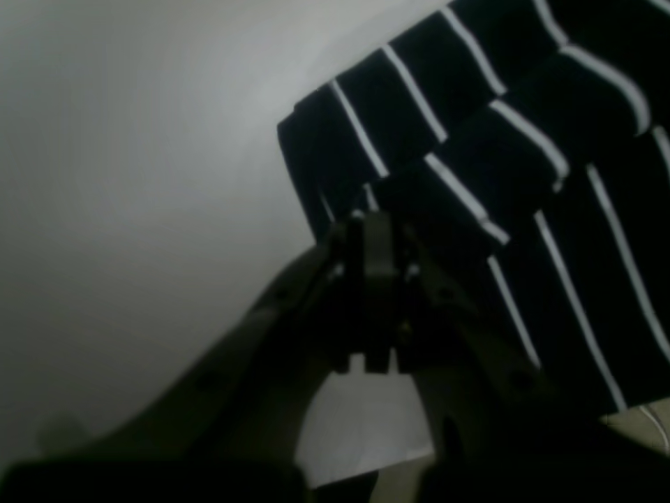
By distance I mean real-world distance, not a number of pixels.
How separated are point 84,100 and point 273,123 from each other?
116mm

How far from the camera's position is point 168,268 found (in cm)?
22.9

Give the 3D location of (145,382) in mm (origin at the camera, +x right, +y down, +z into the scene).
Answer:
(-122, 85, 257)

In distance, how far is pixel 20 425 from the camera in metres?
0.307

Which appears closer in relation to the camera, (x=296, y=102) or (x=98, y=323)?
(x=296, y=102)

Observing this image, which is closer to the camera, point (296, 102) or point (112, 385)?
point (296, 102)

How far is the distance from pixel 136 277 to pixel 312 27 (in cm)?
17.2

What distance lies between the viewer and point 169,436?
5.4cm

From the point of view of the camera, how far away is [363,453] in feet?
0.708

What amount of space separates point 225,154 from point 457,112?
0.116 m

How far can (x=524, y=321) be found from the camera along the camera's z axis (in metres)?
0.169

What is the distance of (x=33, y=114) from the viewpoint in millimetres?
237

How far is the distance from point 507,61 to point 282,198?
0.118 metres

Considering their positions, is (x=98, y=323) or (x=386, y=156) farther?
(x=98, y=323)

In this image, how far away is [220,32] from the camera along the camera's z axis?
0.615 feet

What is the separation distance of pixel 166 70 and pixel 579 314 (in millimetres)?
233

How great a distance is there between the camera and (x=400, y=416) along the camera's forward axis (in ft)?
0.665

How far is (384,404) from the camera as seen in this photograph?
8.05 inches

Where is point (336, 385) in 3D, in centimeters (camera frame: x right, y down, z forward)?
(0.2, 7.5, 21.1)

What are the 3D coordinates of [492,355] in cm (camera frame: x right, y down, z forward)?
(2.8, 1.9, 6.5)

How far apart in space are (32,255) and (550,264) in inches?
12.15
